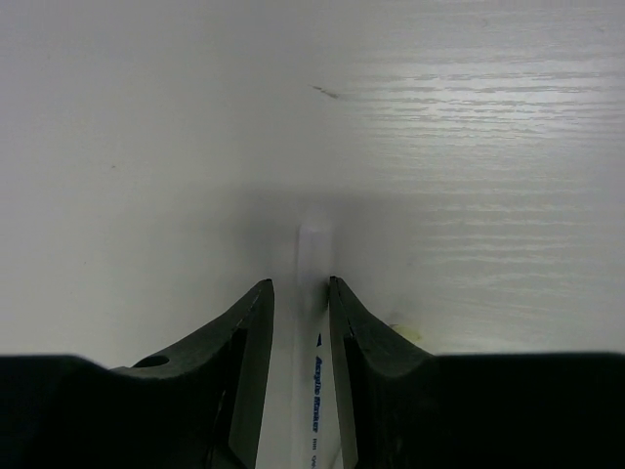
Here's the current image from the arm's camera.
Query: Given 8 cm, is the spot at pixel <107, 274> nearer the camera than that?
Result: No
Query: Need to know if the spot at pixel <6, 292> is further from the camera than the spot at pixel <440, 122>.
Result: Yes
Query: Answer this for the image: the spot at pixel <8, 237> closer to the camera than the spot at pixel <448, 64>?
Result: No
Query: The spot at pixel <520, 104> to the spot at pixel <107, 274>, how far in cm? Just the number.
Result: 17.5
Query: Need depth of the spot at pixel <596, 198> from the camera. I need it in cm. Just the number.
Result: 12.9
